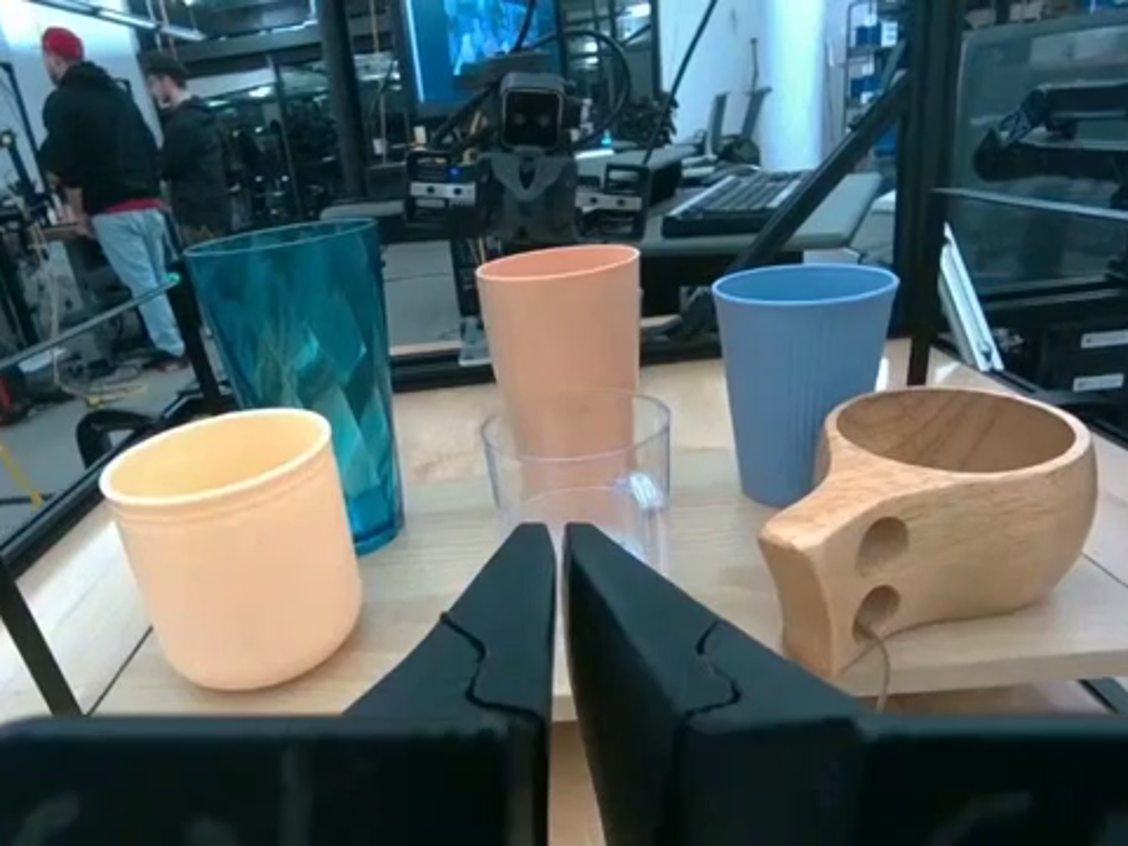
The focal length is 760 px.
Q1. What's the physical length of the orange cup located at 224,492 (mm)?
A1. 114 mm

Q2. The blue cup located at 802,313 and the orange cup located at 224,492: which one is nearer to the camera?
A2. The orange cup

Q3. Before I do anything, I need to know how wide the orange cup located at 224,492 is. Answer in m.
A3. 0.078 m

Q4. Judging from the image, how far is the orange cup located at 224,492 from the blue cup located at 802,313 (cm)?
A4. 24.4 cm

